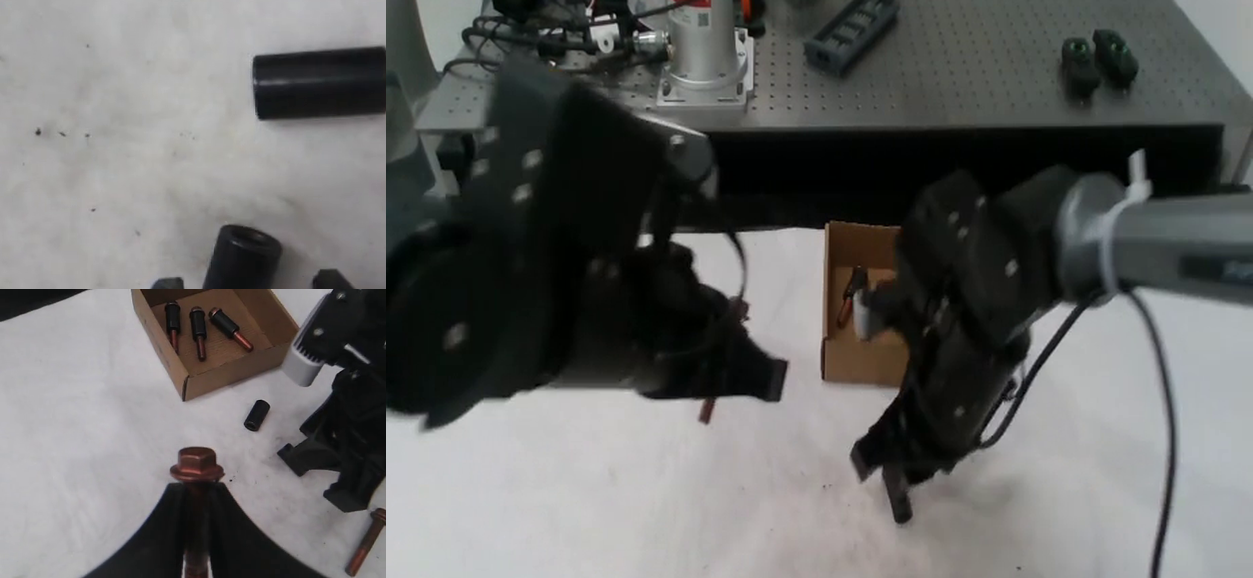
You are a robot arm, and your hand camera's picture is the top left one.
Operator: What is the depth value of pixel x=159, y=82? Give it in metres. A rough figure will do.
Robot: 0.14 m
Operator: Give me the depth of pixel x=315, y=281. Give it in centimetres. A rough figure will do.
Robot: 11 cm
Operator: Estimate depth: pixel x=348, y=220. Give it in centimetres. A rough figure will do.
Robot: 13 cm
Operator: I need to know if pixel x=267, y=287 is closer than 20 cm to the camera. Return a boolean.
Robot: true
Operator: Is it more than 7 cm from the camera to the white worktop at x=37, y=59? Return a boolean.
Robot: true
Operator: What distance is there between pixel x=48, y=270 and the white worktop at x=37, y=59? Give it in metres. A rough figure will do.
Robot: 0.06 m
